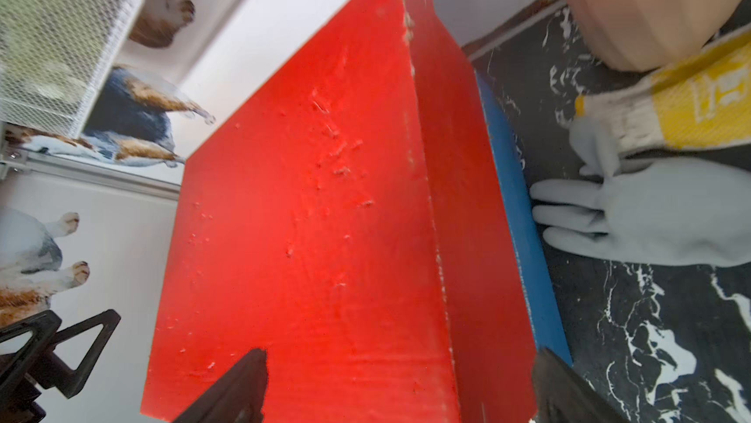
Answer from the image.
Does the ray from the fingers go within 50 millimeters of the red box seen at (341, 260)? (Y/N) Y.
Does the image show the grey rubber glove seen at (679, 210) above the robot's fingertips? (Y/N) Y.
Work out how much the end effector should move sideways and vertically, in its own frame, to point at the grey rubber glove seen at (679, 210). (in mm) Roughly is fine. Right by 217 millimeters, down by 25 millimeters.
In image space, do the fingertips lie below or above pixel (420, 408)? Above.
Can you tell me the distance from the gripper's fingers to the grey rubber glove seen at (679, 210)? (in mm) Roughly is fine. 260 millimeters.
